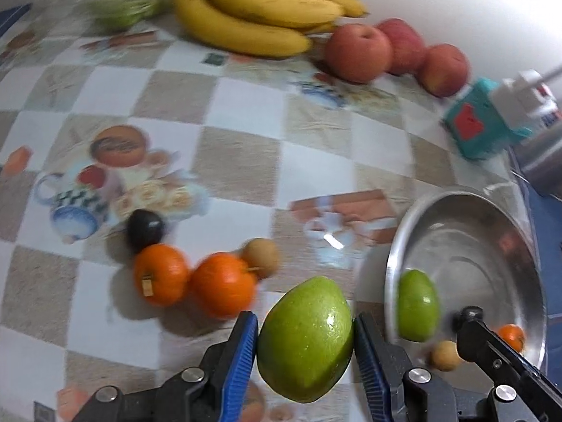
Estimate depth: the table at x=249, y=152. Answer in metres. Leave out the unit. 0.224
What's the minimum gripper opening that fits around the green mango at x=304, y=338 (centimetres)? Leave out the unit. 4.6
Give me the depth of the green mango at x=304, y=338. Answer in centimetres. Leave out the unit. 10.4
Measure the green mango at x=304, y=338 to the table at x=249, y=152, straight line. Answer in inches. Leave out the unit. 6.5
